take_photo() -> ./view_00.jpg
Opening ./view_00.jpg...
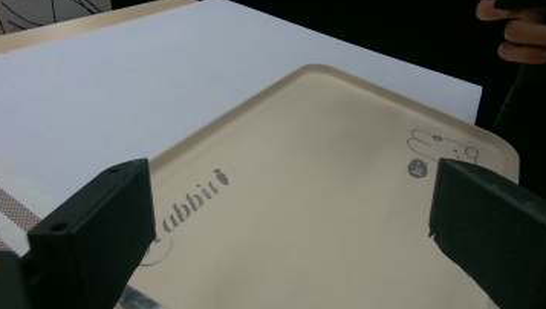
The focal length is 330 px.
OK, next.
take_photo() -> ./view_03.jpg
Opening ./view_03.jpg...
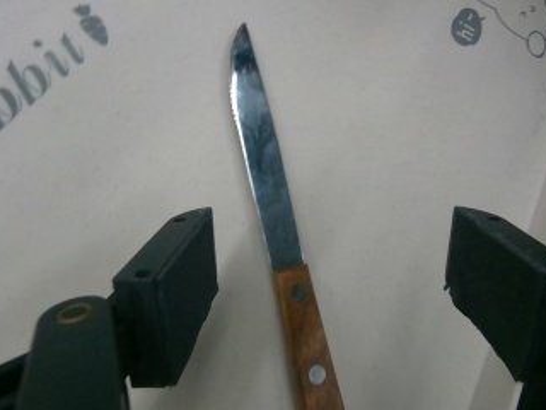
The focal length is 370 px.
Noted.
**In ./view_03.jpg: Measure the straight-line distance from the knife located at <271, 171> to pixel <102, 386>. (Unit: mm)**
It comes to 110 mm.

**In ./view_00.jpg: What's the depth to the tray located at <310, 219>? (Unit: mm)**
About 261 mm.

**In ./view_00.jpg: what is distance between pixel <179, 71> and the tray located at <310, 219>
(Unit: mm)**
Somewhere around 264 mm.

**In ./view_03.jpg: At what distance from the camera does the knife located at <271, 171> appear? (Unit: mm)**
About 152 mm.

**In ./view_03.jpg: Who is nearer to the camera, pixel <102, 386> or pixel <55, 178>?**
The closer one is pixel <102, 386>.

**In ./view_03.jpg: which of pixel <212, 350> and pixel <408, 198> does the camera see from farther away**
Pixel <408, 198>, it's more distant.

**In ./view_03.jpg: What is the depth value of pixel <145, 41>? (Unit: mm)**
I'd say 160 mm.

